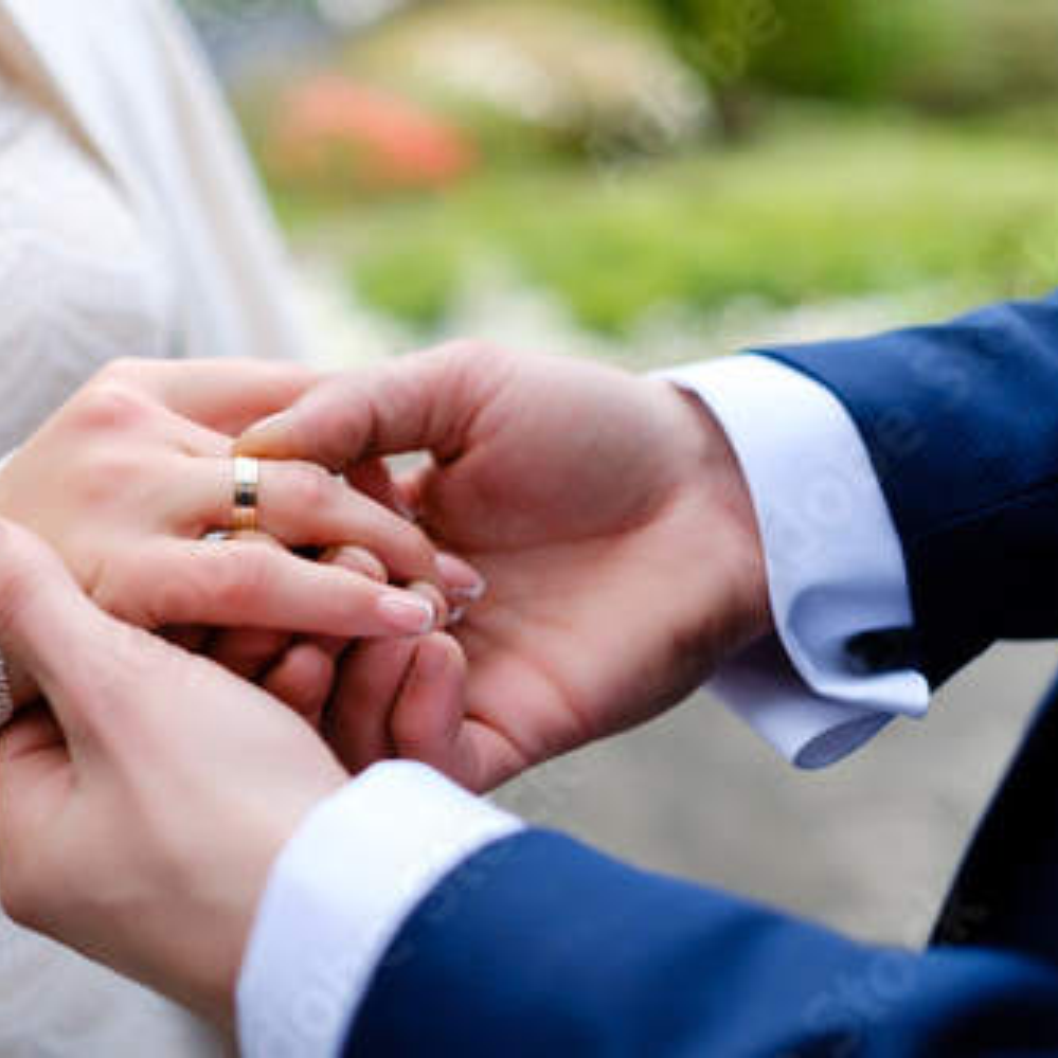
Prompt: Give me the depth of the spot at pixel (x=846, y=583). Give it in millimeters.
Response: 489 mm

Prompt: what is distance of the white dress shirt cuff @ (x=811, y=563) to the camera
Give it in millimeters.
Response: 489 mm

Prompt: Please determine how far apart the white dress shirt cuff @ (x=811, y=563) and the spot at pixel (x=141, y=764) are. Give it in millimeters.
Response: 178 mm

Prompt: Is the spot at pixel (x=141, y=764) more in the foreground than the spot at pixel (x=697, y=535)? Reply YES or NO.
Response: YES

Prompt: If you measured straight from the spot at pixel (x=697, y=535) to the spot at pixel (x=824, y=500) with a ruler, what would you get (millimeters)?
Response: 31 mm

